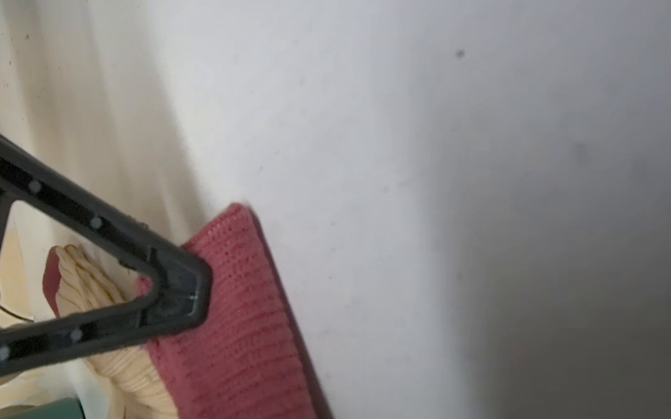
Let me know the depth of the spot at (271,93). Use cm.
9.9cm
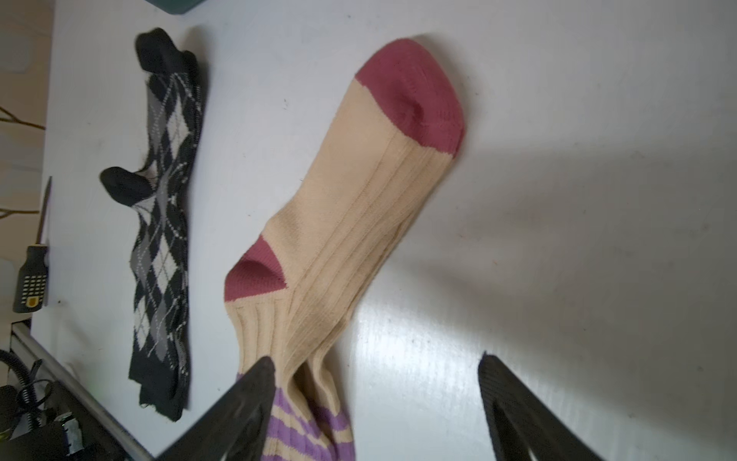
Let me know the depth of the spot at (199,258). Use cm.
23.3cm
